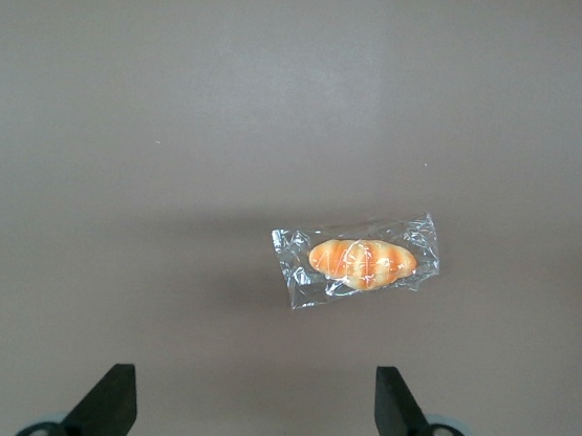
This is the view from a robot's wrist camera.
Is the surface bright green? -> No, it's greyish.
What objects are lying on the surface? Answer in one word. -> Bread
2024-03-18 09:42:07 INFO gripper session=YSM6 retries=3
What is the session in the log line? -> YSM6
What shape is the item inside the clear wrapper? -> It is a rounded, elongated oval with ridges across it.
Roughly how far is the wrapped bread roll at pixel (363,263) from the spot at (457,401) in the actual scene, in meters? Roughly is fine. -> 0.26 metres
